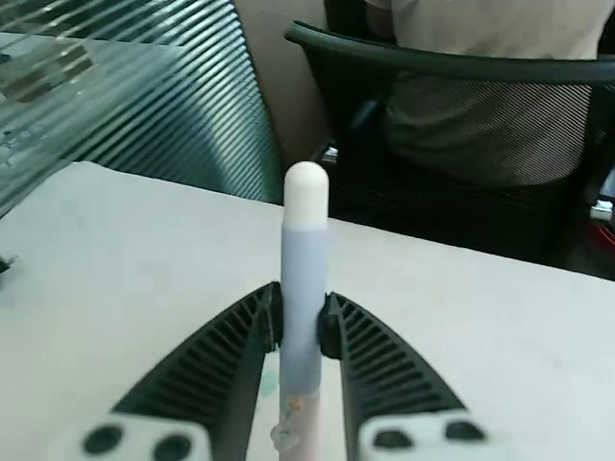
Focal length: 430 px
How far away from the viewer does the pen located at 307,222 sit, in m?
0.126 m from the camera.
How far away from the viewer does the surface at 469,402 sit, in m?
0.419 m from the camera.
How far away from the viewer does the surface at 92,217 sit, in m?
0.672 m from the camera.
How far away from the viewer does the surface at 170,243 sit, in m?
0.613 m from the camera.
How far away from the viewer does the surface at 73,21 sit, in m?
0.770 m from the camera.
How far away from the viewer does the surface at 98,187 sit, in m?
0.726 m from the camera.
